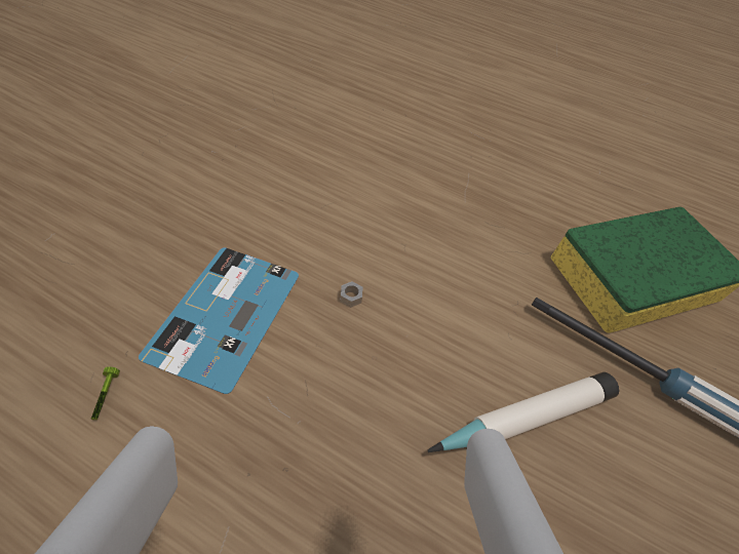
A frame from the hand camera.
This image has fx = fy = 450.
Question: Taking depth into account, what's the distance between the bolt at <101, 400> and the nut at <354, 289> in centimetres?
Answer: 14.3

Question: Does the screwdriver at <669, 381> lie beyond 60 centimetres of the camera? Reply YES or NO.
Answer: NO

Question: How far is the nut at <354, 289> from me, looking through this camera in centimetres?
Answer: 27.3

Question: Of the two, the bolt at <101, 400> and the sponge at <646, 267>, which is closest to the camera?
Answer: bolt

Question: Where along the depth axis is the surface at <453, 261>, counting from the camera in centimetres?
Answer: 30.0

